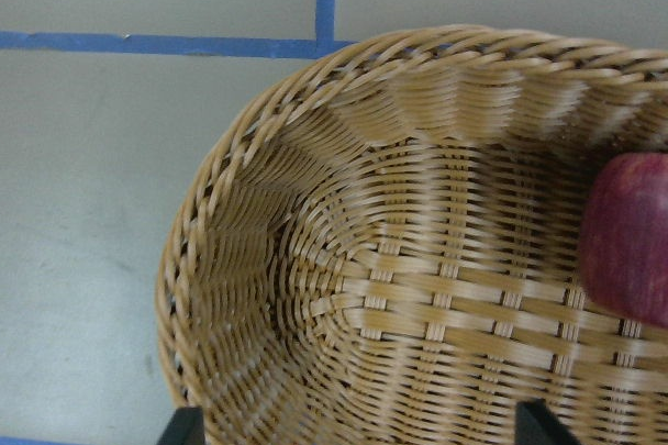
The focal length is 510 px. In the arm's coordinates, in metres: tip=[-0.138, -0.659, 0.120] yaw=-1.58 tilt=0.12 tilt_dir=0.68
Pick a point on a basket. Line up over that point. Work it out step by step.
Basket: at (371, 291)
Spot straight below the gripper: (358, 338)
Error right in the image ≈ 0.008 m
Error up in the image ≈ 0.025 m
Image right, in the arm's axes = (cos(yaw), sin(yaw)) = (cos(-1.58), sin(-1.58)) = (-0.009, -1.000)
Image up, in the arm's axes = (-sin(yaw), cos(yaw)) = (1.000, -0.009)
Move = error right * image right + error up * image up = 0.008 * (-0.009, -1.000) + 0.025 * (1.000, -0.009) = (0.025, -0.008) m
Goal = tip + move = (-0.138, -0.659) + (0.025, -0.008) = (-0.113, -0.667) m
Length of the move = sqrt(0.025^2 + (-0.008)^2) = 0.026 m
Lined up already (within 0.02 m)? 0.026 >= 0.02, so no
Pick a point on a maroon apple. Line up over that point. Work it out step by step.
Maroon apple: at (622, 253)
Spot straight below the gripper: (358, 338)
Error right in the image ≈ 0.104 m
Error up in the image ≈ 0.047 m
Image right, in the arm's axes = (cos(yaw), sin(yaw)) = (cos(-1.58), sin(-1.58)) = (-0.009, -1.000)
Image up, in the arm's axes = (-sin(yaw), cos(yaw)) = (1.000, -0.009)
Move = error right * image right + error up * image up = 0.104 * (-0.009, -1.000) + 0.047 * (1.000, -0.009) = (0.046, -0.104) m
Goal = tip + move = (-0.138, -0.659) + (0.046, -0.104) = (-0.092, -0.763) m
Length of the move = sqrt(0.046^2 + (-0.104)^2) = 0.114 m
Lined up already (within 0.02 m)? 0.114 >= 0.02, so no
